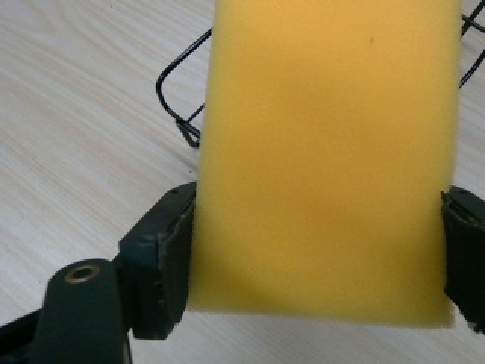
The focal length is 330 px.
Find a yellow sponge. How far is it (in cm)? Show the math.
Position in the image: (328, 161)
Edges: (202, 154), (452, 164)
Size in pixels = sqrt((452 - 202)^2 + (164 - 154)^2) = 250 px
Physical size: about 6.7 cm
Depth = focal length * physical size / size in pixels = 330 * 6.7 / 250 = 8.8 cm
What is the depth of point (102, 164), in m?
0.237
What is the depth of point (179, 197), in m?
0.087
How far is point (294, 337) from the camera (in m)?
0.203
